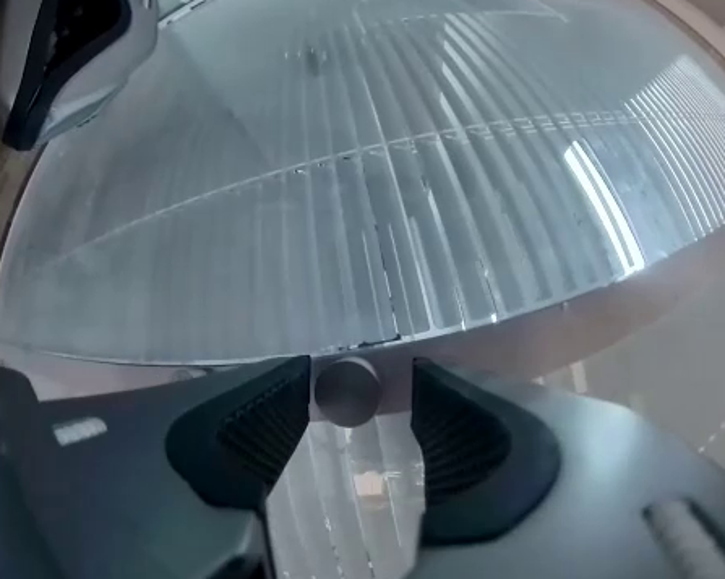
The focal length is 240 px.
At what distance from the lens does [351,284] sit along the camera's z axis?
0.525ft

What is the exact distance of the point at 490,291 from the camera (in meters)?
0.145

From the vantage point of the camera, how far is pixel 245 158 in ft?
0.660

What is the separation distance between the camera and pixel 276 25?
263mm

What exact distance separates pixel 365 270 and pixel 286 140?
15.1 centimetres

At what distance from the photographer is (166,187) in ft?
0.697

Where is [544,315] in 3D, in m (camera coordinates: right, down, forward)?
(0.101, 0.018, 0.122)

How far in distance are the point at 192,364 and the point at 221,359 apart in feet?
0.094

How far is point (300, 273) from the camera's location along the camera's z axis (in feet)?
0.551

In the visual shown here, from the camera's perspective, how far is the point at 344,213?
17.2 centimetres

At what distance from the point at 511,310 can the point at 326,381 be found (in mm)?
111

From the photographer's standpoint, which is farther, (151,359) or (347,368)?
(151,359)

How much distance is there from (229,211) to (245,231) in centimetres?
3.0

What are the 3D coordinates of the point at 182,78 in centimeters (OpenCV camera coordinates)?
(-31.7, -34.5, 26.5)

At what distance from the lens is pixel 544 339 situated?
11.9 cm

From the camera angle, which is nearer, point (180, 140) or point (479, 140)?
point (479, 140)

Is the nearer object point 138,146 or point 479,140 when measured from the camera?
point 479,140

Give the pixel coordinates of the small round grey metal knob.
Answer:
(344, 391)
